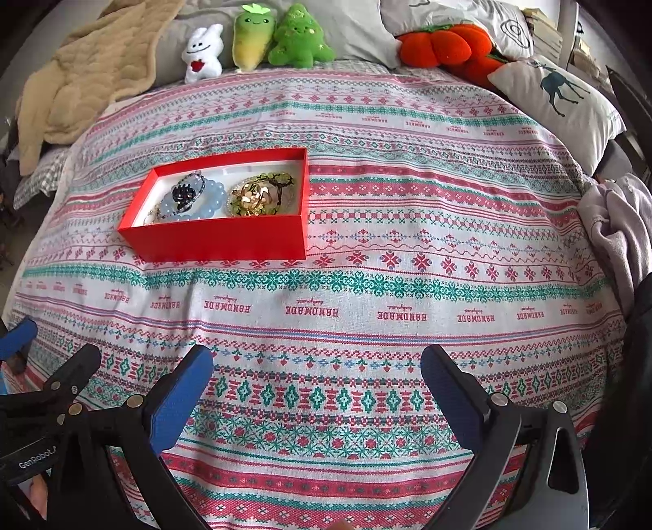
Prompt: how far the spot at 340,453 from the spot at 348,266
In mm, please.
Response: ~144 mm

Prompt: How far off is the spot at 438,229 from whoever took this picture, in mm?
Response: ~232 mm

Prompt: Tell me which of the spot at 340,453 and the spot at 324,174 is more distant from the lens.
Response: the spot at 324,174

Prompt: What's the depth of the spot at 165,323 in this frame, in mm?
Response: ~200 mm

